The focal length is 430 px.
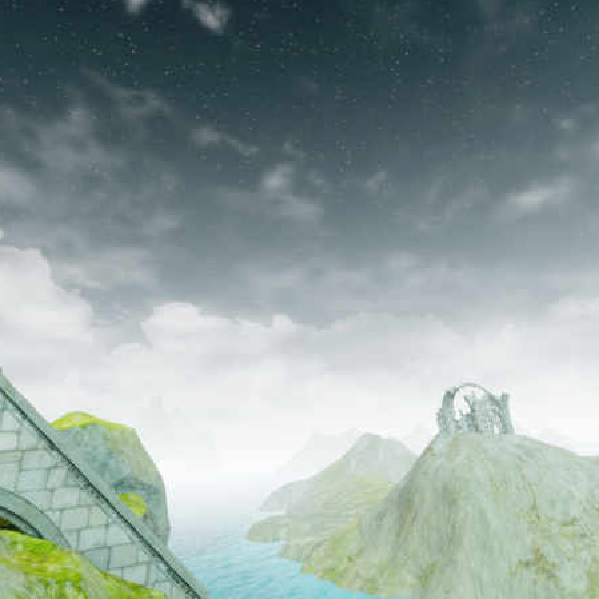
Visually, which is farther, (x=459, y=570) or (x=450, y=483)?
(x=450, y=483)

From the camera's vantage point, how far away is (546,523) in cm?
2591

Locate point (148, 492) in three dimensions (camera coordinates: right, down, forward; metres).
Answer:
(-4.44, 5.70, 13.79)

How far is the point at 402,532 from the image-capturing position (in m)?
30.8

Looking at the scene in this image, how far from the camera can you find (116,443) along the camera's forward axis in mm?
13465

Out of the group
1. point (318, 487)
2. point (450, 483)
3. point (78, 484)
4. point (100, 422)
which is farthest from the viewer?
point (318, 487)

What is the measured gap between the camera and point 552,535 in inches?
997

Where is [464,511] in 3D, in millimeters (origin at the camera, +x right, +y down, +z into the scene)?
(10363, 12920, 27223)

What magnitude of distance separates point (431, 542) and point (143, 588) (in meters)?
24.5

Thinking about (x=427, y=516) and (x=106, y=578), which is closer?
(x=106, y=578)

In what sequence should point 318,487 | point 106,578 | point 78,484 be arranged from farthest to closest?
point 318,487 > point 78,484 > point 106,578

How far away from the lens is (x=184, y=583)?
9697 mm

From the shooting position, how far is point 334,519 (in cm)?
4923

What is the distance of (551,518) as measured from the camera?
26.0 meters

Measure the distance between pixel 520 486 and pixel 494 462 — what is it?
1.98 m

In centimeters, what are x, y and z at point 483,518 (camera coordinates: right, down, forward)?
(1133, 1312, 2676)

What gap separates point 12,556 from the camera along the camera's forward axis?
783 centimetres

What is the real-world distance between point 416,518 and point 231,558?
34.1 m

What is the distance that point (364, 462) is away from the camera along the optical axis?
260 ft

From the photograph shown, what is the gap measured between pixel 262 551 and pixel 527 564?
3384 centimetres

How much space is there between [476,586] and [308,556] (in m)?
16.8

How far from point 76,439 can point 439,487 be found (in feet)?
79.9

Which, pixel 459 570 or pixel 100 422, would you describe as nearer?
pixel 100 422
